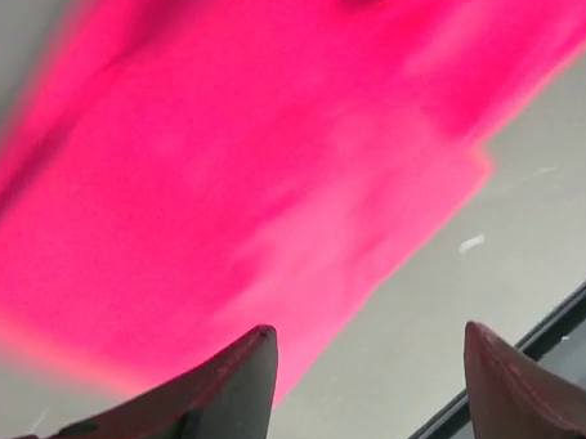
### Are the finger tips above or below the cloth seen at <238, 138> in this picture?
Below.

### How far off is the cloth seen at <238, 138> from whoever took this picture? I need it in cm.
Approximately 19.4 centimetres.

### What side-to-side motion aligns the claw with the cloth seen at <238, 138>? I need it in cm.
Left 5.0 centimetres.

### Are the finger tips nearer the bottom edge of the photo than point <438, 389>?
No.

